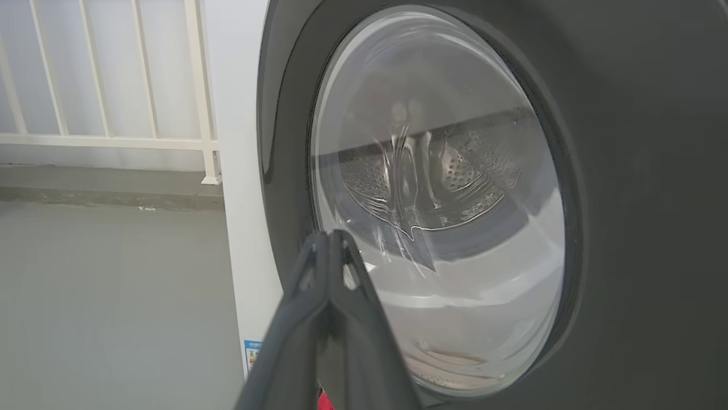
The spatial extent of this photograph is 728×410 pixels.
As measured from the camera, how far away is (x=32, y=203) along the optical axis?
1.260 meters

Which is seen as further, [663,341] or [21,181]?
[21,181]

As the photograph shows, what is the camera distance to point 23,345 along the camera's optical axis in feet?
2.343

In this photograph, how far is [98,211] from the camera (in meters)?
1.234

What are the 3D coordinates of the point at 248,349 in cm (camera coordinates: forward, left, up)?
(60.7, 18.4, -22.9)

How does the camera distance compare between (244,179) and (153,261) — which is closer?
(244,179)

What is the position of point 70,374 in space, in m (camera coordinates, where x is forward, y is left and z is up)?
(0.665, 0.532, -0.311)

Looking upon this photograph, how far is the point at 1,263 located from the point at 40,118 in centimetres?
55.5

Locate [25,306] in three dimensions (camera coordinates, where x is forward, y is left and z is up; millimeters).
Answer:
(810, 768, -234)

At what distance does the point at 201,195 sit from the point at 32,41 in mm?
744

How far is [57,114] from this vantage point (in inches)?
46.85

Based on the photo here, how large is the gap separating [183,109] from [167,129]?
0.329 ft

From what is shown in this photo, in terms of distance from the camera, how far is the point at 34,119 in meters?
1.220

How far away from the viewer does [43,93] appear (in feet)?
3.864

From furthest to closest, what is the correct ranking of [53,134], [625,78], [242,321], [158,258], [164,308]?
1. [53,134]
2. [158,258]
3. [164,308]
4. [242,321]
5. [625,78]

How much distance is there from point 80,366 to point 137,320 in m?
0.134

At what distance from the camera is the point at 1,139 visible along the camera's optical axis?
1.244m

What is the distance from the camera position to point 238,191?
0.494 meters

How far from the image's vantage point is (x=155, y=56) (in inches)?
44.11

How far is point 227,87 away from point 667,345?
1.438 ft

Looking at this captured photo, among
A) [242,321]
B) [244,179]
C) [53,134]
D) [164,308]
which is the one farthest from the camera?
[53,134]

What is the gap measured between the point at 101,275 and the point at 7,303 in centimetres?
19.6

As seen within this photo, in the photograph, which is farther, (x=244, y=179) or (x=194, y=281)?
(x=194, y=281)
